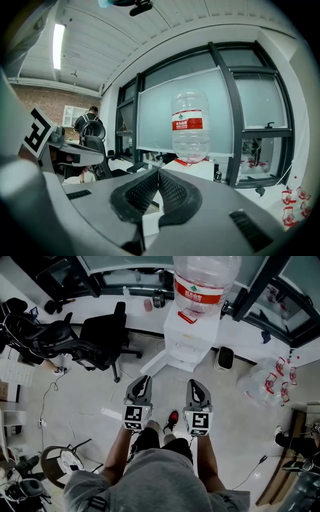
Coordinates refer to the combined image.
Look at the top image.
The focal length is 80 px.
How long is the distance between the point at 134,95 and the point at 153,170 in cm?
172.4

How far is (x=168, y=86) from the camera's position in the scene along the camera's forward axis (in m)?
1.17

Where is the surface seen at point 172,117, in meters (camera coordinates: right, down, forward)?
(0.076, -0.077, 0.449)

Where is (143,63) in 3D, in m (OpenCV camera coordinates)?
(-0.350, -1.419, 1.272)

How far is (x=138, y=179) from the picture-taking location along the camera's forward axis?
0.07 metres

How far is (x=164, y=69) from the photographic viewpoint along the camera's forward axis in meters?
1.31

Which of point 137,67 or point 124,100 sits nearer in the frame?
point 137,67

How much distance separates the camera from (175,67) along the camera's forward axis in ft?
3.83

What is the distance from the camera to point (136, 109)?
5.007ft

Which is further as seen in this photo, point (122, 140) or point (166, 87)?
point (122, 140)

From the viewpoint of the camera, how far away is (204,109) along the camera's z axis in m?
0.36

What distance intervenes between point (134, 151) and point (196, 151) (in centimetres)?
134.7

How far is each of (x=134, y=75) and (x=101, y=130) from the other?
1.78 m

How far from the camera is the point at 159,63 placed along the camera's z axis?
1.25 meters

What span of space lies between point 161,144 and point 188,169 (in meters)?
0.87

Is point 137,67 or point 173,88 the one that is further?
point 137,67

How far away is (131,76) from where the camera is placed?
1643 millimetres
